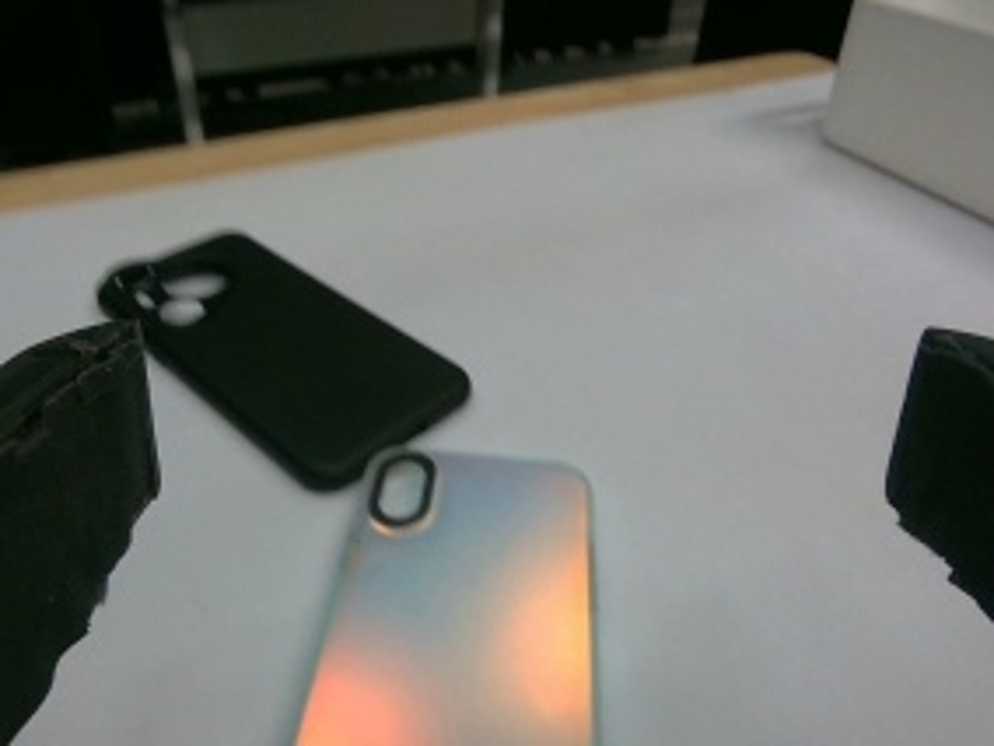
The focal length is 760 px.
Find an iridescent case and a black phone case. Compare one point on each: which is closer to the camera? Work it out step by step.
Iridescent case: pixel (453, 660), depth: about 20.8 cm
Black phone case: pixel (320, 380), depth: about 28.7 cm
Compare the depths: 20.8 < 28.7
Closer to the camera: iridescent case
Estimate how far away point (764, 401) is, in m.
0.298
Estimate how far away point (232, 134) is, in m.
2.004
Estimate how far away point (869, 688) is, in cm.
20.5
